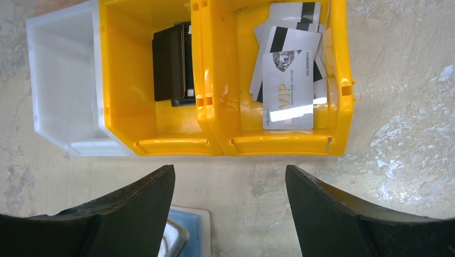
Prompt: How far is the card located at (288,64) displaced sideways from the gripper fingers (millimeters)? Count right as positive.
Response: +64

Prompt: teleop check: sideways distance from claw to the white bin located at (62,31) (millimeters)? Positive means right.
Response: -214

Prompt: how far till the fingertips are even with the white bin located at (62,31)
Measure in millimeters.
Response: 213

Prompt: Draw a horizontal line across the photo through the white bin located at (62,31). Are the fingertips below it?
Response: yes

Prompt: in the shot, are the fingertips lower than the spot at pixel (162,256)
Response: no

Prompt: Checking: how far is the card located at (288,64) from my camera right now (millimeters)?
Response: 253

